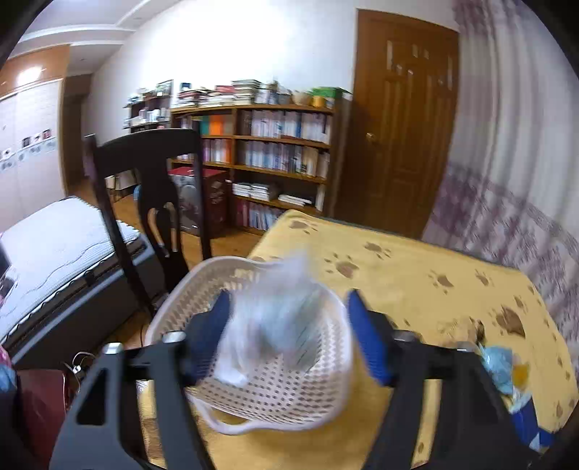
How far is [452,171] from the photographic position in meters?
1.120

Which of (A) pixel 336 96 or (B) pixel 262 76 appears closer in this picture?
(A) pixel 336 96

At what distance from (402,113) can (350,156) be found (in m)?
0.560

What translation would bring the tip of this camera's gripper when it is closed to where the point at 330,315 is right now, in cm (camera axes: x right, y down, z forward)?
(4.7, 5.0, 9.5)

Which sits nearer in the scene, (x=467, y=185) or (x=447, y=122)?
(x=467, y=185)

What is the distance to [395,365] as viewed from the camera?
62mm

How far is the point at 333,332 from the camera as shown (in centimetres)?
20.9

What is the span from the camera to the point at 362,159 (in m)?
1.595

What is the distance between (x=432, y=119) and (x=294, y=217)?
1.534 metres

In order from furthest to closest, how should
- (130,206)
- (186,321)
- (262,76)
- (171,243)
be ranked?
1. (130,206)
2. (262,76)
3. (171,243)
4. (186,321)

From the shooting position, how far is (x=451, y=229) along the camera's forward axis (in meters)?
1.183

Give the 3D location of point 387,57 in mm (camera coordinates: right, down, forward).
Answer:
(757, -1353, 1139)

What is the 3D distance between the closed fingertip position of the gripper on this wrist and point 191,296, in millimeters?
116

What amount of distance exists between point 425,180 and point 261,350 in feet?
5.771

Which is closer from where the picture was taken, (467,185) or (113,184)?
(467,185)

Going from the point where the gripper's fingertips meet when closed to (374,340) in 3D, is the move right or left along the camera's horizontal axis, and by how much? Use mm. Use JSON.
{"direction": "right", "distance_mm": 35}

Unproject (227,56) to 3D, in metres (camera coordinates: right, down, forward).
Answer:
(-0.569, -1.721, 1.555)

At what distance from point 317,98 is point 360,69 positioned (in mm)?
470

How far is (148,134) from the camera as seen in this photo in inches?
19.06

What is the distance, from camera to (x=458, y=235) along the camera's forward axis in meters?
1.128

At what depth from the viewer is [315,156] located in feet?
5.029

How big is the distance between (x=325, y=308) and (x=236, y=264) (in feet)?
0.355

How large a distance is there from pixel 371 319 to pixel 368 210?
1.793 meters

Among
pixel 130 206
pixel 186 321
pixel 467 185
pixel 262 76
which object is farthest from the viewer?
pixel 130 206

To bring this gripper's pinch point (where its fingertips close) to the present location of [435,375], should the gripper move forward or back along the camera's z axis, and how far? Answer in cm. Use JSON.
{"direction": "back", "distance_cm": 7.5}

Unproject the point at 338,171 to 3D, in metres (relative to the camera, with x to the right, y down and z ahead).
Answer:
(0.408, -0.516, 1.685)

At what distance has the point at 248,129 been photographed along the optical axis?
1.652 m
